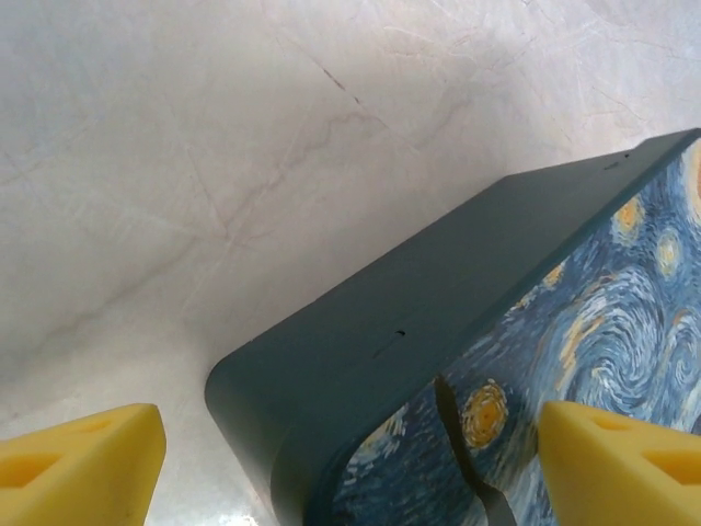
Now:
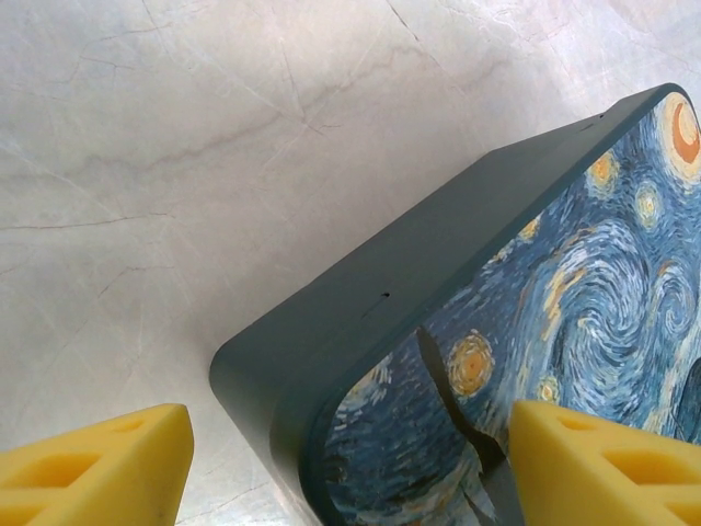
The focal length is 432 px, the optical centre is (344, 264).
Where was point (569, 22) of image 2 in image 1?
[537, 35]
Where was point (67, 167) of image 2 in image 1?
out of view
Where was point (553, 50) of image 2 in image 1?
[521, 74]
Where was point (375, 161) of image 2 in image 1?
[318, 261]
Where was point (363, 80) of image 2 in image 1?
[295, 169]
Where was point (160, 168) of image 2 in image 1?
[53, 343]
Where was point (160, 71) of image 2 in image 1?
[35, 227]
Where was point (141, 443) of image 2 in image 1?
on the gripper
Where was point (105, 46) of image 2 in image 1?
out of view
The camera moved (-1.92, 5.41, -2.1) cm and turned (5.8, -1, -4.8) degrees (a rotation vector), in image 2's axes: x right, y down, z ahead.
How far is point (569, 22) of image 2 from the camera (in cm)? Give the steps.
Same point in image 1: (537, 35)
Lens distortion: small
With the camera's turn undone = (537, 35) rotated by (-5.8, 1, 4.8) degrees = (553, 103)
Parallax in y = 103 − 22 = 81 px
Pixels from centre = 103 − 264 = -161 px
Depth = (focal length × move down − pixels from centre × move ahead) ÷ parallax = (432 × 5.41 − (-161) × (-2.1)) ÷ 81 = (2337.12 − 338.1) ÷ 81 = 1999.02 ÷ 81 = 24.7 cm
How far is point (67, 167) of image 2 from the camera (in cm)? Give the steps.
Same point in image 1: out of view, so can't triangulate
Depth by eye ≈ 11.7 cm
